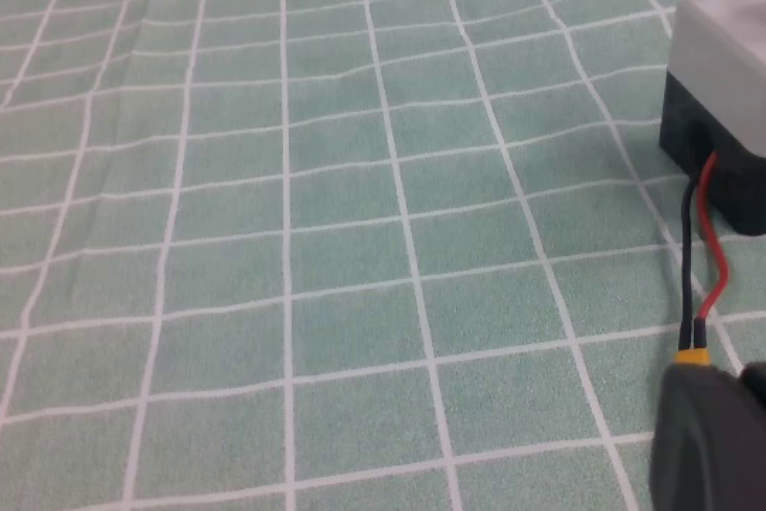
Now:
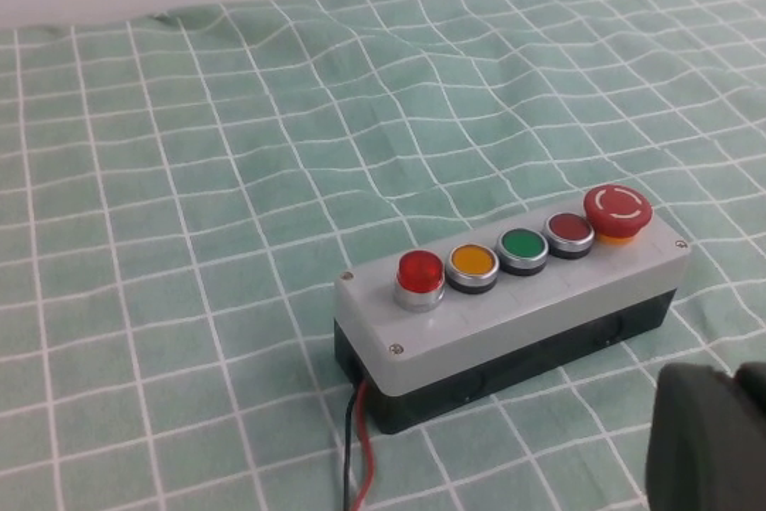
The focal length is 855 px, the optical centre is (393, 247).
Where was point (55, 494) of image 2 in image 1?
[283, 266]
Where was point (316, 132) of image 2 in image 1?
out of view
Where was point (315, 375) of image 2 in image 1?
[631, 163]
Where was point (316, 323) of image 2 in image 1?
[629, 108]
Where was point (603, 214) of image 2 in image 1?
out of view
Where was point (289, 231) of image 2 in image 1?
[592, 16]
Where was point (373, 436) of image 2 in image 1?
[723, 235]
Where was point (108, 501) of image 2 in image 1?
[348, 279]
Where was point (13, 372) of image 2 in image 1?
[247, 144]
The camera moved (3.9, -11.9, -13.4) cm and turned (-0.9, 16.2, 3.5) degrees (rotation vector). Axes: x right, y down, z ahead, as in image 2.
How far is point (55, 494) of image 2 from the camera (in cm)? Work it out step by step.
Same point in image 1: (283, 266)
Lens distortion: small
With the camera's turn undone = (283, 266) rotated by (0.9, -16.2, -3.5) degrees = (22, 269)
Shift in y = 269 - 494 = -225 px
Pixels from centre = 269 - 247 = 22 px
Depth = (focal length * move down - pixels from centre * move ahead) / shift = (855 * (-11.9) - 22 * (-13.4)) / (-225) = (-10174.5 - (-294.8)) / (-225) = -9879.7 / (-225) = 43.9 cm
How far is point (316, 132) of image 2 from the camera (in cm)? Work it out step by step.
Same point in image 1: out of view, so can't triangulate
Estimated depth ≈ 68.3 cm
